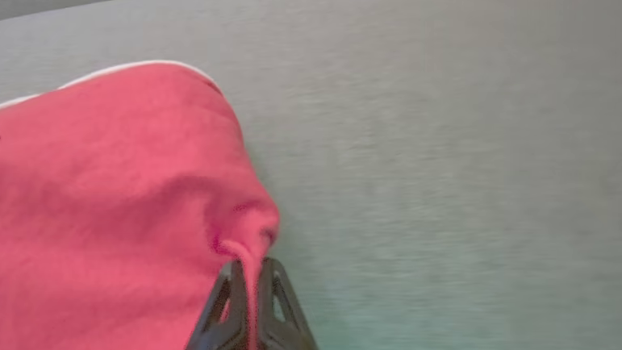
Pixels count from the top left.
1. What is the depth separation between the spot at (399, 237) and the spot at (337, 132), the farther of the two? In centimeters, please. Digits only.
3.6
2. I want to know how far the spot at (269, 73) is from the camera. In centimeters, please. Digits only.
22.8
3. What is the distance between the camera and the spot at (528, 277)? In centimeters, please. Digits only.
15.6
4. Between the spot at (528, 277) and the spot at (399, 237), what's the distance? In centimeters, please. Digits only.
4.8
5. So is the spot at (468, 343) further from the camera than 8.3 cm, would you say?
yes
